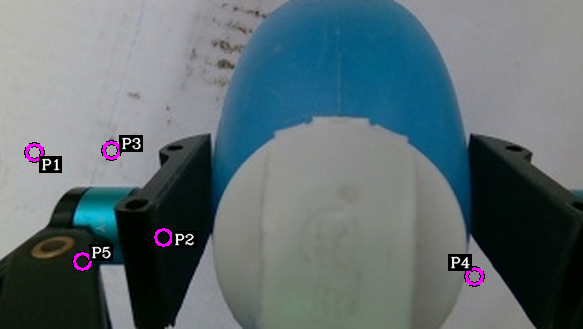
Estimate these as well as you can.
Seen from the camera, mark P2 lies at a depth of 8 cm.
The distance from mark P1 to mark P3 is 5 cm.
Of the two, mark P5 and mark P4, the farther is mark P4.
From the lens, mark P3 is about 25 cm away.
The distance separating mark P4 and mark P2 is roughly 21 cm.
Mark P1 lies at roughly 26 cm from the camera.
